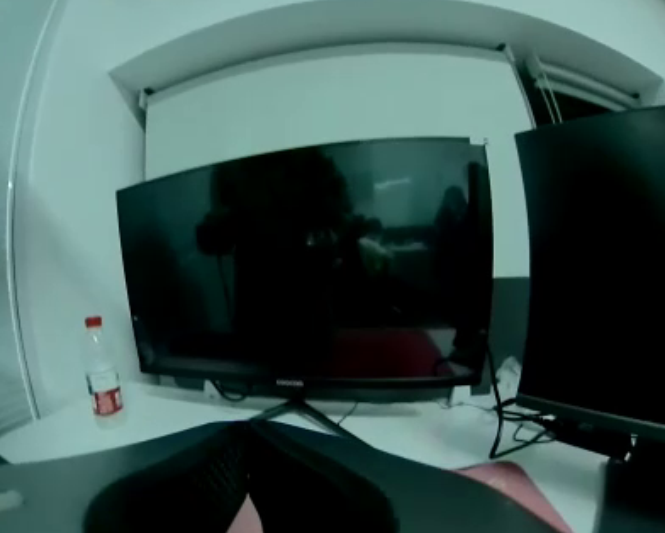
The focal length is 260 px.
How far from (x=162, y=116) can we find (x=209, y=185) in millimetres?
629

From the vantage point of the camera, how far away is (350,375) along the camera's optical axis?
1.250 feet

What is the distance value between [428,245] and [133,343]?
849 mm

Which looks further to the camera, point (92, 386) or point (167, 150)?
point (167, 150)

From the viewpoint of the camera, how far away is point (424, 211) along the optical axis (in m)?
0.361

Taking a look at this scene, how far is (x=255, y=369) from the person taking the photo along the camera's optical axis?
38.2cm

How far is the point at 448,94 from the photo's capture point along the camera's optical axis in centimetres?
70.6

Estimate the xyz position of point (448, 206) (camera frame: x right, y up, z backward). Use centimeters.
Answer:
(16.1, 8.3, -36.0)

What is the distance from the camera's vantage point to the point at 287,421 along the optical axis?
16.78 inches

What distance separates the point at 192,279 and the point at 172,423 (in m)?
0.294

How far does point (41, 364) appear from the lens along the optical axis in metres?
0.301

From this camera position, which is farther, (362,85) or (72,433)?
(362,85)

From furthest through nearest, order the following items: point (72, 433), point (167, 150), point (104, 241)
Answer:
point (167, 150) → point (104, 241) → point (72, 433)

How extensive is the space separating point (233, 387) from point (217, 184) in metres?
0.417

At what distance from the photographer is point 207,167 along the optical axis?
14.07 inches

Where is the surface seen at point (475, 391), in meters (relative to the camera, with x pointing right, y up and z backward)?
(0.313, -0.244, -0.498)

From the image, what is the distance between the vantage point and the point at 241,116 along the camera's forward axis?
2.268 feet

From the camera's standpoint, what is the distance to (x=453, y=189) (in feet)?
1.178

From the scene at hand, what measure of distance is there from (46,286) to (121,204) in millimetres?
310

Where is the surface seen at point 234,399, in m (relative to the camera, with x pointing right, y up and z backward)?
(-0.200, -0.291, -0.481)

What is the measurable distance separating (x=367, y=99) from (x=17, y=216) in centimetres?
93.0

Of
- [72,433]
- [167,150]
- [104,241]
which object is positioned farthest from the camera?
[167,150]
